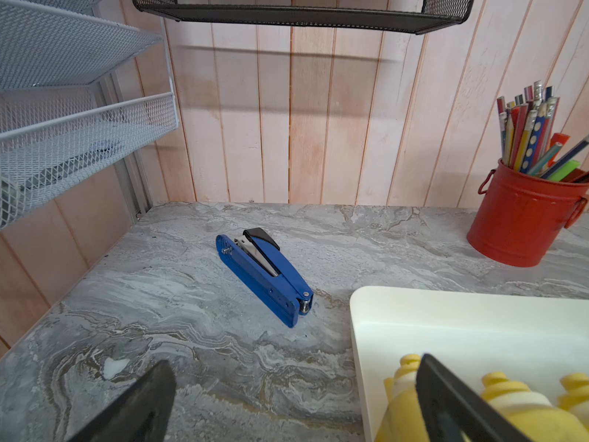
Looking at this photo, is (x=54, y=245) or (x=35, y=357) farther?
(x=54, y=245)

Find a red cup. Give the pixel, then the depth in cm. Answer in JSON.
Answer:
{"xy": [521, 225], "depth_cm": 31.4}

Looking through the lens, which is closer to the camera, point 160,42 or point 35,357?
point 35,357

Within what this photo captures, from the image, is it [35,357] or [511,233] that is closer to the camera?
[35,357]

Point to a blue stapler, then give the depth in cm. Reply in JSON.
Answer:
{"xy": [264, 280], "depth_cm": 26.2}

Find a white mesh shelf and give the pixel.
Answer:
[43, 126]

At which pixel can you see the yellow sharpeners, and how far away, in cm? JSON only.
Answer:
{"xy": [502, 382], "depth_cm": 14.0}

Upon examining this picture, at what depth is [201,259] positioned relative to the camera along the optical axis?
0.33 metres

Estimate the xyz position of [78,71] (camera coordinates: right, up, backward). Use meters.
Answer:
(-0.260, 0.169, -0.302)

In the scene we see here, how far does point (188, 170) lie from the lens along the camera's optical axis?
47.6 cm

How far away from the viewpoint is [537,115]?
279 mm

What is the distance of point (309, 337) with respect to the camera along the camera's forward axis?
0.24 m

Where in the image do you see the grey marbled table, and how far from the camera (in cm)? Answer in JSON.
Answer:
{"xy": [177, 313], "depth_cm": 26.2}

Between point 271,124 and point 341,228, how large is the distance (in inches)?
8.28

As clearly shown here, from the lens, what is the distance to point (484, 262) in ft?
1.12

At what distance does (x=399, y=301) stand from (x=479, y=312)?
0.264 ft

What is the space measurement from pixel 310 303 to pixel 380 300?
0.07m

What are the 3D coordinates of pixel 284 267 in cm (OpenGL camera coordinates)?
(-1.2, -5.1, -28.4)

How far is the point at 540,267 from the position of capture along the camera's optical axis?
337 mm

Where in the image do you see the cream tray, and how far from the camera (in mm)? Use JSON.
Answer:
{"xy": [445, 317], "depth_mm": 245}

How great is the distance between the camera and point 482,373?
8.42 inches

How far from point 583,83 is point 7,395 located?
0.81 meters

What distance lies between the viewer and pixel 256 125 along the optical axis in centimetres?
44.1
